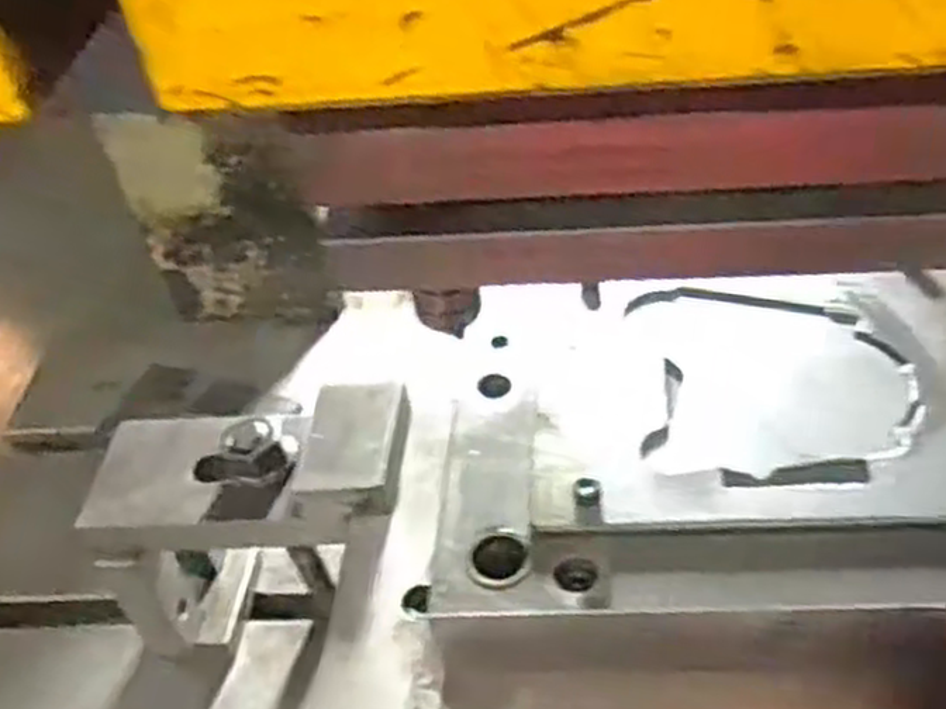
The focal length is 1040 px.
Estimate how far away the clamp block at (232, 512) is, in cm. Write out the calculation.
Endpoints: (79, 512), (392, 512)
True size ≈ 19.2 cm
Apparent size = 392 - 79 = 313 px
Depth = focal length × true size / apparent size = 1040 × 19.2 / 313 = 63.8 cm
